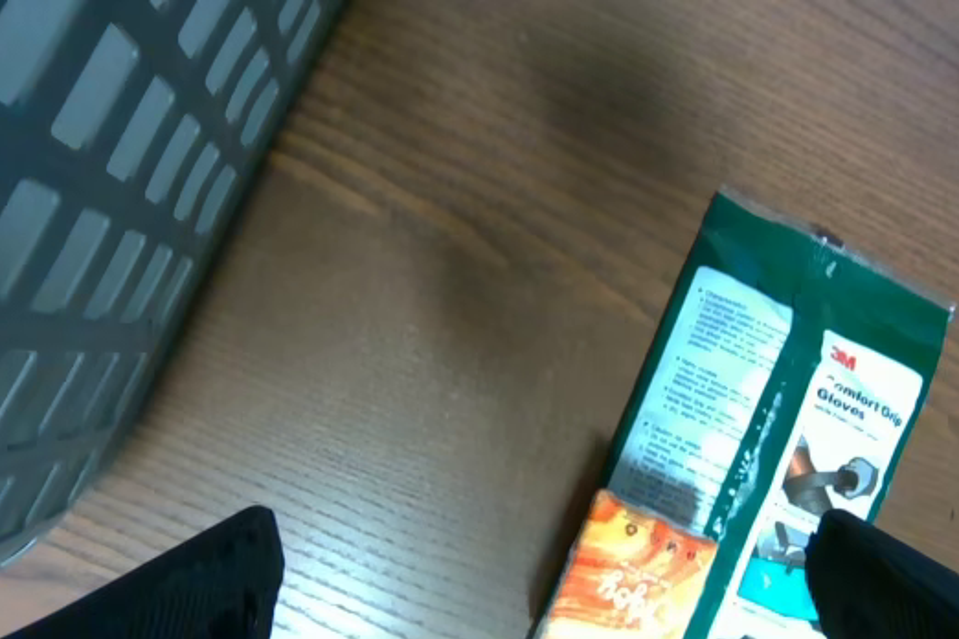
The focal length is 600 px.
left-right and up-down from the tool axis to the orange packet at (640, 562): right 4cm / down 11cm
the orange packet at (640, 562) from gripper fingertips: 16cm
